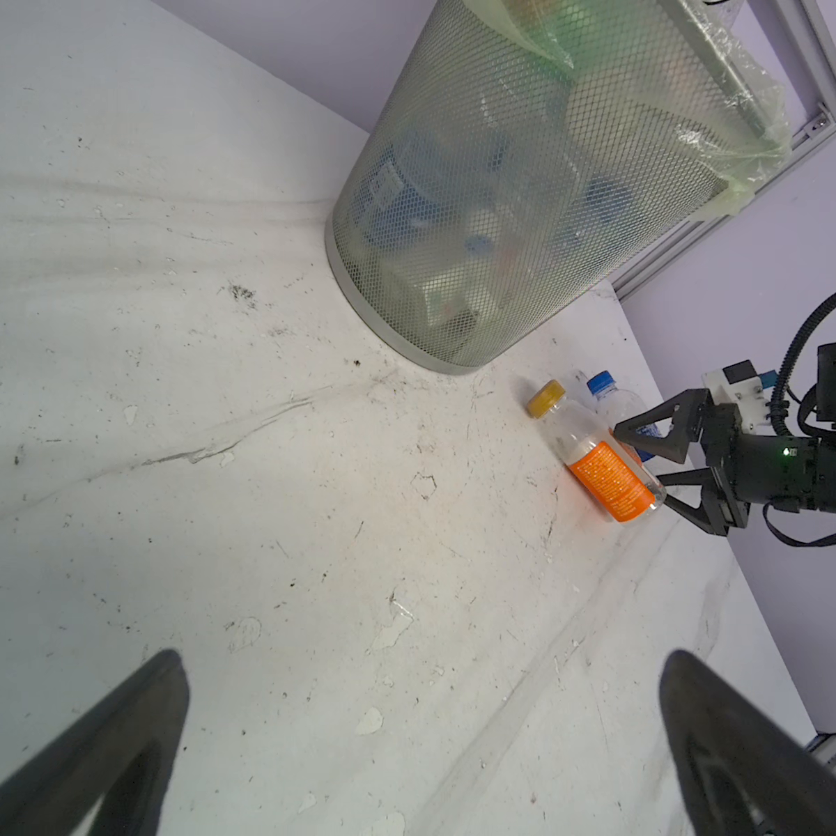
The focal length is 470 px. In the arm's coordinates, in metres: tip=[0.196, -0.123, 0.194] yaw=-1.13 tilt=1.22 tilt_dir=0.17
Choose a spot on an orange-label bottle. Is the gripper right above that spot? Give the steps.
Orange-label bottle: pixel (600, 471)
Going straight down, the gripper lands at: (180, 755)
Gap right in the image ≈ 0.327 m
Gap up in the image ≈ 0.231 m
Image right, in the arm's axes = (cos(yaw), sin(yaw)) = (cos(-1.13), sin(-1.13)) = (0.427, -0.904)
Image up, in the arm's axes = (-sin(yaw), cos(yaw)) = (0.904, 0.427)
Move = gap right · image right + gap up · image up = 0.327 · (0.427, -0.904) + 0.231 · (0.904, 0.427) = (0.348, -0.197) m
New position = tip + move = (0.196, -0.123) + (0.348, -0.197) = (0.544, -0.320) m
Distance to move = √(0.348² + (-0.197)²) = 0.400 m
Lined up (within 0.02 m)? 0.400 ≥ 0.02, so no
